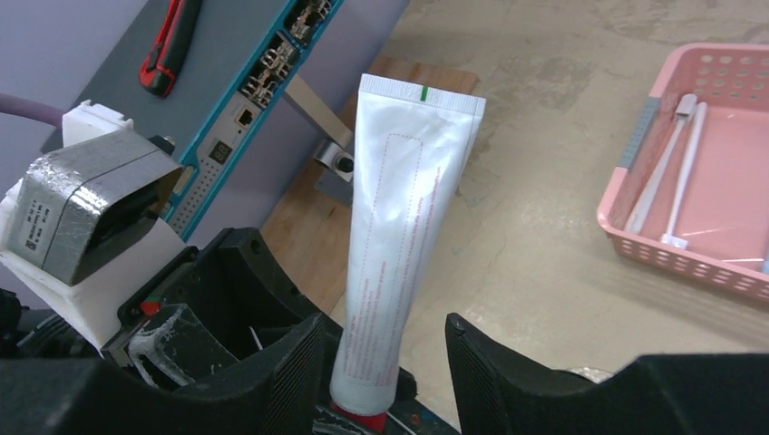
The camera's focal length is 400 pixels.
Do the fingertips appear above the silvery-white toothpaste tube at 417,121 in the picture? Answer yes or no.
no
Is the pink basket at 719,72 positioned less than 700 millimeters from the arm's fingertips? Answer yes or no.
yes
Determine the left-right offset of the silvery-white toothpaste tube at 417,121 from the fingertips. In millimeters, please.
right 13 millimeters
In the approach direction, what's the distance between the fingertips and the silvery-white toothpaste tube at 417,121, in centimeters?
about 5.2 centimeters
